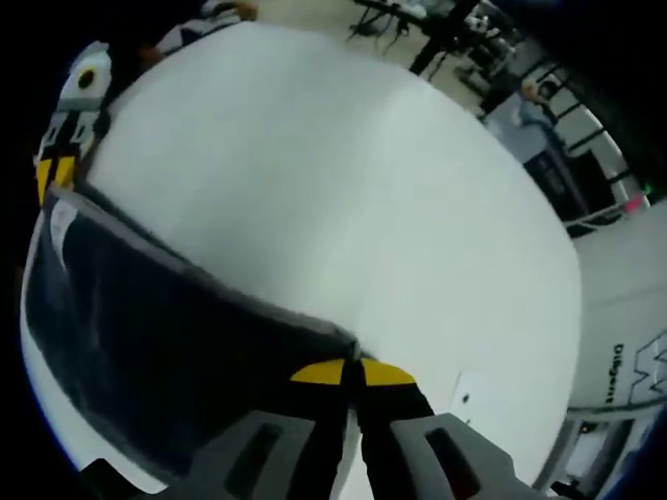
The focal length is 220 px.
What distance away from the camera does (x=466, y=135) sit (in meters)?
0.29

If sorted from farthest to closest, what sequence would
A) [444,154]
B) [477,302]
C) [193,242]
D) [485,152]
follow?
[485,152] → [444,154] → [477,302] → [193,242]

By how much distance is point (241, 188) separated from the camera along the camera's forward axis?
15.1 cm

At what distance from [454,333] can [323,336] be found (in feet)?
0.42

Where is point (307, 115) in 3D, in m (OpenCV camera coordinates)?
(-0.040, -0.149, 0.190)

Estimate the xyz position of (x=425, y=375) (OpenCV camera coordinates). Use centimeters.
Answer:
(6.8, 10.0, 16.3)

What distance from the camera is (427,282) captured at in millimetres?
185

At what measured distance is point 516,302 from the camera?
0.755 feet

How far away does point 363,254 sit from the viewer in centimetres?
17.1

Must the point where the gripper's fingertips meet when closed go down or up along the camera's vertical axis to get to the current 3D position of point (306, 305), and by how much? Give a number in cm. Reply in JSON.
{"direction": "up", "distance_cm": 2.4}

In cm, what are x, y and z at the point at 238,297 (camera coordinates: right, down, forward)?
(-6.8, 2.4, 12.6)

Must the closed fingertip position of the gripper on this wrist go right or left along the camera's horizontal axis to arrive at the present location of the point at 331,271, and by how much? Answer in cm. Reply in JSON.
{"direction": "left", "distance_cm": 2.2}

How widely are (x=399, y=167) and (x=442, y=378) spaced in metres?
0.21

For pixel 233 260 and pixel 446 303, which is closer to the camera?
pixel 233 260

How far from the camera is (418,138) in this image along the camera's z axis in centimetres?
23.5

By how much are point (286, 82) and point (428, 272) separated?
0.27 metres

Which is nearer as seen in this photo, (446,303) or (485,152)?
(446,303)

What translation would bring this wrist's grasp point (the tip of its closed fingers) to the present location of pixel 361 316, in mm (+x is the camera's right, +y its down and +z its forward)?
(-1, -14, 31)

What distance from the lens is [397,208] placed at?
0.19 meters

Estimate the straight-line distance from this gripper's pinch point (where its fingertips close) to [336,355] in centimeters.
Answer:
1.8

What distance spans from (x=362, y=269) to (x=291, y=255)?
5.4 cm

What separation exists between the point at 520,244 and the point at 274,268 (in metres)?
0.34

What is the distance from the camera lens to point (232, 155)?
0.15 meters

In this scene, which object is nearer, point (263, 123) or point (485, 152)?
point (263, 123)

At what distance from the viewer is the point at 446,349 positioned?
0.576 ft

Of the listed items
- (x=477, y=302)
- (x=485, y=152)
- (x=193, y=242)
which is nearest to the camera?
(x=193, y=242)

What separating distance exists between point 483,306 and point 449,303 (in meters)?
0.06
